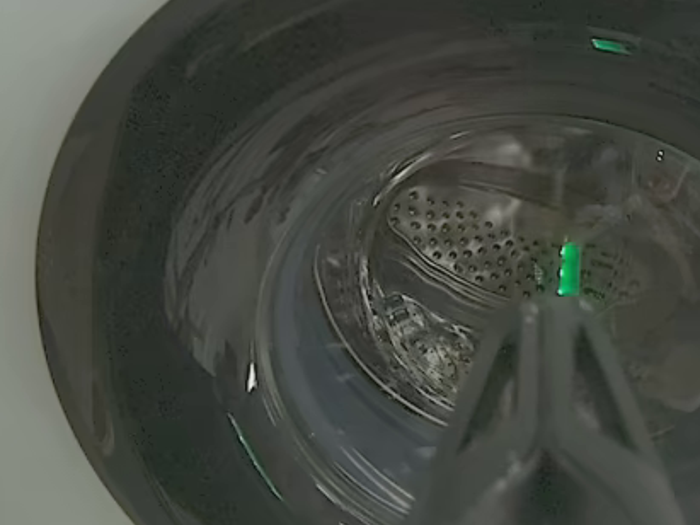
### Tell me how far it is between the spot at pixel <96, 140> and the spot at pixel <494, 190>. In cm, please.
around 18.1 centimetres

### Measure the straight-line distance from the spot at pixel <183, 55> to the spot at pixel <160, 45>. In cm, please.
around 1.2 centimetres

### Between the spot at pixel <51, 65> and the spot at pixel <166, 41>, what's the distance, in cm?
around 8.2 centimetres

### Tell me how far into the scene the spot at pixel <101, 386> sits, measured from the camera. In cm, please.
around 47.3 centimetres

### What's the depth to the spot at pixel <51, 65>, in cm?
around 43.1 centimetres

